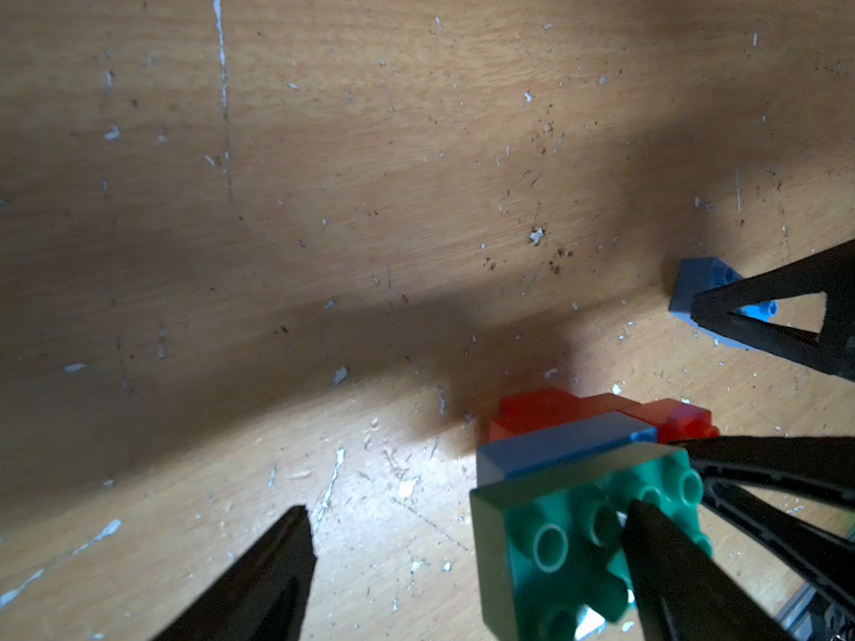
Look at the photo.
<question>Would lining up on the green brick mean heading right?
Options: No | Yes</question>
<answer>Yes</answer>
